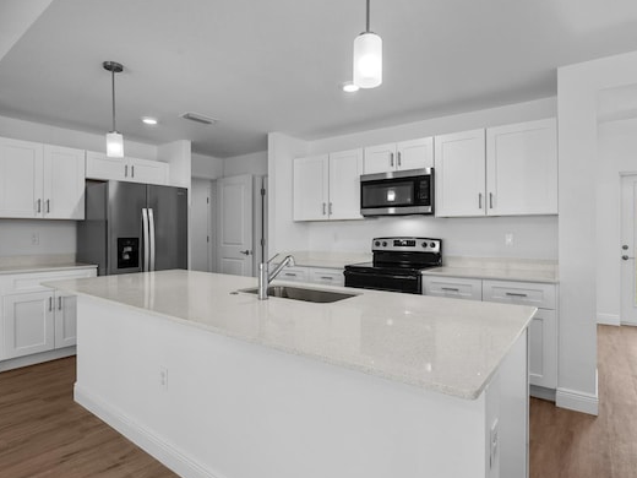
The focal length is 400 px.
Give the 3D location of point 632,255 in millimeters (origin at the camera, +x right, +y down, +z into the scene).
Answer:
(3943, 208, 4907)

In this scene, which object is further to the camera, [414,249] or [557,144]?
[414,249]

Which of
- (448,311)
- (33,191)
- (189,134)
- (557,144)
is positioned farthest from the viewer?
(189,134)

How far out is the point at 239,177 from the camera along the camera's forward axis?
572cm

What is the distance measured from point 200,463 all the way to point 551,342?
8.19 feet

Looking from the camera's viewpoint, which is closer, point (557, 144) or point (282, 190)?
point (557, 144)

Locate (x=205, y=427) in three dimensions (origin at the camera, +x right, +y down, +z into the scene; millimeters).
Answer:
(-553, 921, 1938)

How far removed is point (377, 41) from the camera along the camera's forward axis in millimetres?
1401

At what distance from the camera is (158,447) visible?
85.5 inches

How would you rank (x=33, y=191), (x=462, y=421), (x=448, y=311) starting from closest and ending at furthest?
(x=462, y=421) < (x=448, y=311) < (x=33, y=191)

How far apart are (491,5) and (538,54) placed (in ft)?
2.60

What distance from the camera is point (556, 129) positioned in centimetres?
308

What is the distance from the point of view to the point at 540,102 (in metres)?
3.55

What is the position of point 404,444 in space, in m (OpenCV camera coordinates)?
(0.28, 0.66, 1.26)

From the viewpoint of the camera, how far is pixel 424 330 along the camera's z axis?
1.42 meters

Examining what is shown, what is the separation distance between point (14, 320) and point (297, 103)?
322 cm

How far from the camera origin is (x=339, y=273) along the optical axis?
4102mm

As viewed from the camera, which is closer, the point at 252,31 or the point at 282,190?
the point at 252,31

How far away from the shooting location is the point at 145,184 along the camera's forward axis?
14.1 ft

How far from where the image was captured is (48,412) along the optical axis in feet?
9.07

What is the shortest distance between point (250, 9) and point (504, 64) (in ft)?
5.91

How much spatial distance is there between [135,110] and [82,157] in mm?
899

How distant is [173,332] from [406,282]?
2078mm
